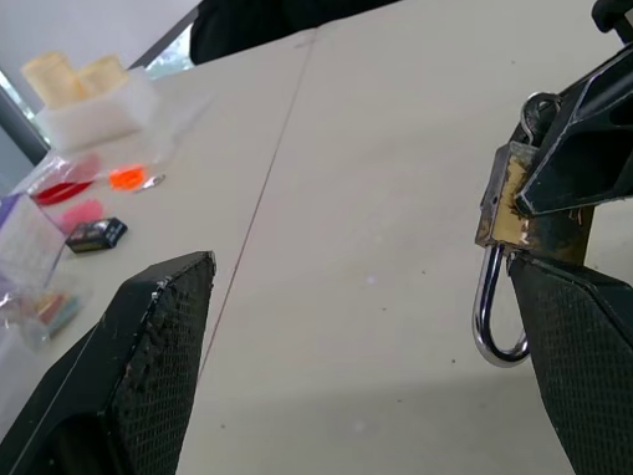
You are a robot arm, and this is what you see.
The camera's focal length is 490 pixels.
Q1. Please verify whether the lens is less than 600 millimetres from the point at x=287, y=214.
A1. Yep.

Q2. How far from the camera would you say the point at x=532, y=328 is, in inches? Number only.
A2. 3.6

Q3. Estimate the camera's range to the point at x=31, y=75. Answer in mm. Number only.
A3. 630

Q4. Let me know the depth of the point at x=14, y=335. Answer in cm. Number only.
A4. 29.1

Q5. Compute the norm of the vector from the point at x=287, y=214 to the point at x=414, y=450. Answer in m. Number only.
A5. 0.207

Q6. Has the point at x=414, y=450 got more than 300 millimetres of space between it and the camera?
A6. Nope.

